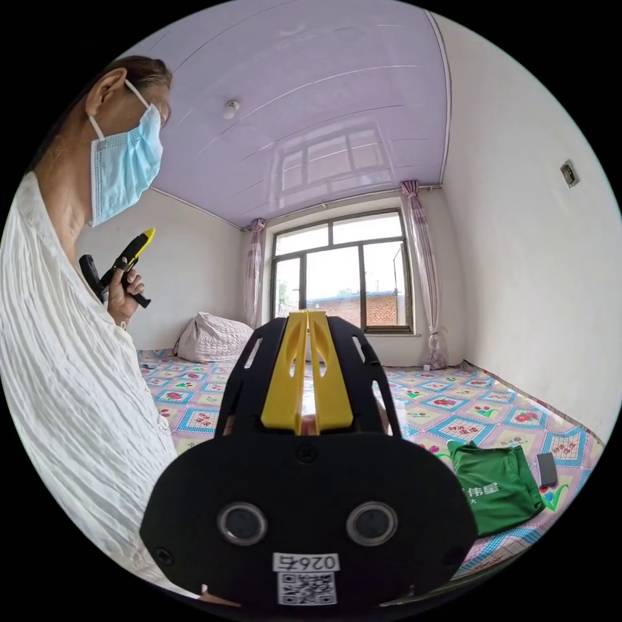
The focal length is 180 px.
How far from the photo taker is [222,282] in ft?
10.758

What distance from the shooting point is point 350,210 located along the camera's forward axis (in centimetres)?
283.4

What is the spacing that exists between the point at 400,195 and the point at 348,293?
1.832m

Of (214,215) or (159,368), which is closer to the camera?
(159,368)

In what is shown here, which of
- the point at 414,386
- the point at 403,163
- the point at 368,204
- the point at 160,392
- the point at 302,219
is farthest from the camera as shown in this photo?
the point at 302,219

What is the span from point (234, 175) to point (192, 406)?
2.877 metres

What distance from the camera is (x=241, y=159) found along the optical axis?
1.762 metres

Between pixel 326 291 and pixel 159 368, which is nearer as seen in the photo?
pixel 159 368

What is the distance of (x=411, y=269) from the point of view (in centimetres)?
234.4

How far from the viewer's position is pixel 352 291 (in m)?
2.919

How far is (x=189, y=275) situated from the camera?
8.785 feet

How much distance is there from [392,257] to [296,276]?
175.6cm

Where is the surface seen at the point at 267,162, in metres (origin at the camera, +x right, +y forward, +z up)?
(-0.603, 1.886, 2.035)

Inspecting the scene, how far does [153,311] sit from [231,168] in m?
2.373

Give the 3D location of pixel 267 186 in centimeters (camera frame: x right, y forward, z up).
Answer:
(-70.9, 240.0, 200.7)

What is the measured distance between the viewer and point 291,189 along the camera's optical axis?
2.492m

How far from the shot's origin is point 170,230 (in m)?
2.292

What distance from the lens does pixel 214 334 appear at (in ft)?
8.032

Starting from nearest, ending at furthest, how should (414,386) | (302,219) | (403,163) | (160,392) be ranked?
(160,392) < (414,386) < (403,163) < (302,219)

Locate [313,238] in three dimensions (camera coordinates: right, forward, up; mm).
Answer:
(13, 3294, 1468)

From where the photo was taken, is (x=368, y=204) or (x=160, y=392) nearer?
(x=160, y=392)

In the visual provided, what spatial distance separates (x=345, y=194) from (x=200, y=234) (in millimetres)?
2673

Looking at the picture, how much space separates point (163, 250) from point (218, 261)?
1.109 metres
